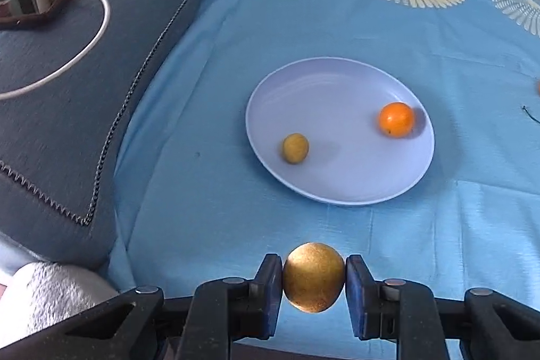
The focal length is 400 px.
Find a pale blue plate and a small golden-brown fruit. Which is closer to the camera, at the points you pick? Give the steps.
Pale blue plate: at (343, 180), depth: about 39.1 cm
Small golden-brown fruit: at (314, 284), depth: about 12.8 cm
Depths: 12.8 < 39.1
Answer: small golden-brown fruit
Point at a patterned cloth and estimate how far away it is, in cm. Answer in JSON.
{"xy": [487, 185], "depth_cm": 40.9}
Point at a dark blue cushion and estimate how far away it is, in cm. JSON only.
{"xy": [61, 36], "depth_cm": 26.8}
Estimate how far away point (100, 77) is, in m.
0.32
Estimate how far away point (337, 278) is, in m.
0.13
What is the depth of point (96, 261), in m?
0.30
